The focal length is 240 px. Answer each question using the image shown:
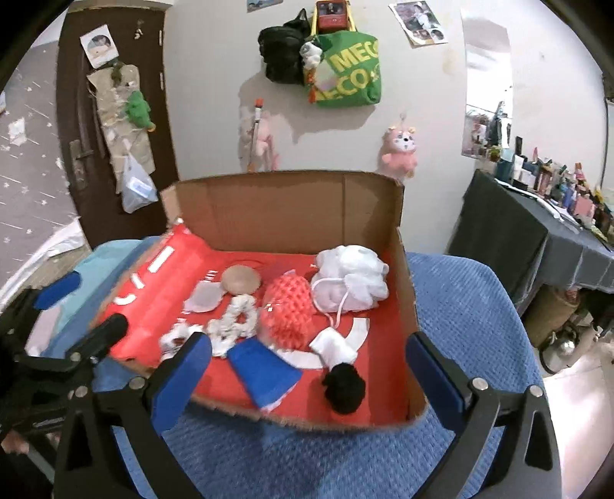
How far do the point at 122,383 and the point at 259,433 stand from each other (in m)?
0.181

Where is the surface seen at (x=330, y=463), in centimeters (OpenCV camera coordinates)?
(1.9, 16.6, 14.6)

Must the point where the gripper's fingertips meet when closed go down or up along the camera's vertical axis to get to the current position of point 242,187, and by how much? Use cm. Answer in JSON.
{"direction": "up", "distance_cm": 15.2}

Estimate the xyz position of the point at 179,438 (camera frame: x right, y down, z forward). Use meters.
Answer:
(-0.123, 0.166, 0.156)

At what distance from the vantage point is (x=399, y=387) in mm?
180

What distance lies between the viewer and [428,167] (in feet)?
3.311

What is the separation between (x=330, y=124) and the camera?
1012 millimetres

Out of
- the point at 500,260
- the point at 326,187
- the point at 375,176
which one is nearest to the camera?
the point at 375,176

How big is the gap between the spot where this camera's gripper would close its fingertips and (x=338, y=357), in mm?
94

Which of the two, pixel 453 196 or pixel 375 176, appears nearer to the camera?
pixel 375 176

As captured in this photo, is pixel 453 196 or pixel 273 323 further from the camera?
pixel 453 196

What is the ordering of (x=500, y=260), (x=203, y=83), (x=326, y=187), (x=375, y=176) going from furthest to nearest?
(x=203, y=83), (x=500, y=260), (x=326, y=187), (x=375, y=176)

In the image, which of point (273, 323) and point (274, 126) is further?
point (274, 126)

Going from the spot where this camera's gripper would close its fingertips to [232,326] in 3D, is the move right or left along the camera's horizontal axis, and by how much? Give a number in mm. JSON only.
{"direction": "left", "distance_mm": 81}

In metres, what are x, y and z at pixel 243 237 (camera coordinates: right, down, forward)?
(-0.107, -0.048, 0.379)

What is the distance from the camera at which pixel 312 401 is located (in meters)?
0.193

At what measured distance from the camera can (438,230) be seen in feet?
3.951

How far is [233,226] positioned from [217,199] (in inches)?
2.06

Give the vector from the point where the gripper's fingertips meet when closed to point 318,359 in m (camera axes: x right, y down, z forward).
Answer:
(0.011, 0.059, 0.102)

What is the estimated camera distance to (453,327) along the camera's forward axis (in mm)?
248

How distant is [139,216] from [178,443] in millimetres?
1380

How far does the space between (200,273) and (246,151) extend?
1087 millimetres

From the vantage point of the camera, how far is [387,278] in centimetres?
29.9

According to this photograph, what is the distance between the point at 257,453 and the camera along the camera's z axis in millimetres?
154

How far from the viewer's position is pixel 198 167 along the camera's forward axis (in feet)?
4.327

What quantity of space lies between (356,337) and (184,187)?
34.3 centimetres

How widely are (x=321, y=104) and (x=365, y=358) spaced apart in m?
1.034
